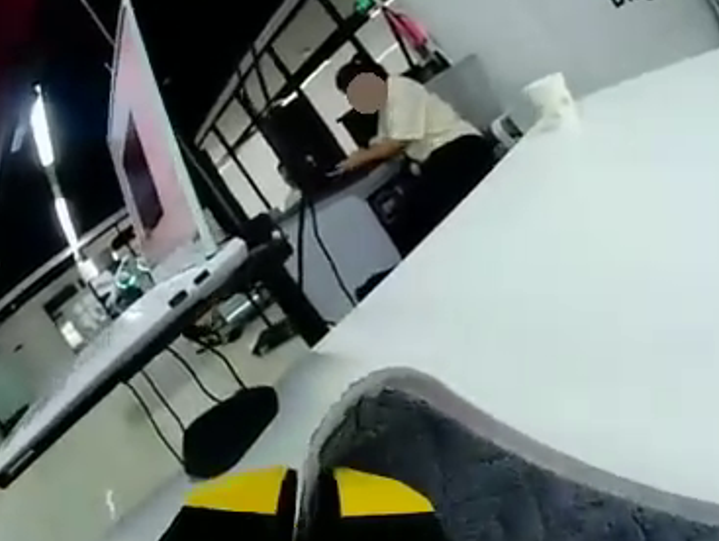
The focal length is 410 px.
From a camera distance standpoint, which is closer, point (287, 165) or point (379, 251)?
point (379, 251)

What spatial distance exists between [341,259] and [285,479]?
84.40 inches

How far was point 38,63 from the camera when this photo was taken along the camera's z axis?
0.29 meters

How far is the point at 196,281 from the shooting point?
272 millimetres

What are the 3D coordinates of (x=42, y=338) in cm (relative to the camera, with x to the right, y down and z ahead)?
(-405.5, 87.5, 413.1)

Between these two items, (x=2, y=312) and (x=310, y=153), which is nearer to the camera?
(x=310, y=153)

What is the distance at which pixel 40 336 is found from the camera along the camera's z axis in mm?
4120

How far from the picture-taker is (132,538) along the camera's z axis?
231mm

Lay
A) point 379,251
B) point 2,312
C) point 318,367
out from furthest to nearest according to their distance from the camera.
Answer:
1. point 2,312
2. point 379,251
3. point 318,367

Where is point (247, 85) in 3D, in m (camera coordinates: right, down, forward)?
(-1.245, -2.186, 4.371)

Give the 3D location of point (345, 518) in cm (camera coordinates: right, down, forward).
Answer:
(-0.1, 5.4, 7.9)

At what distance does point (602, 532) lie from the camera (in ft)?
0.33

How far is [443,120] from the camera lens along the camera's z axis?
6.075 ft

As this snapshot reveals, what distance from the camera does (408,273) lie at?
44.0 cm

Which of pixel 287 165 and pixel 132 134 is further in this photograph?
pixel 287 165

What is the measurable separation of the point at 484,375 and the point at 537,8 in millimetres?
2382

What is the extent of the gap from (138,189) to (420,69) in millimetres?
2257

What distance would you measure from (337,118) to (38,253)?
4.16 m

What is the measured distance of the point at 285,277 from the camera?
48.2cm

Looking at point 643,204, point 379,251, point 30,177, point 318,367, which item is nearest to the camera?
point 643,204

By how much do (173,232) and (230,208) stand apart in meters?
0.11

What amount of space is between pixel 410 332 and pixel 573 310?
0.13 m

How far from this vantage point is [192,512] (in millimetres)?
76
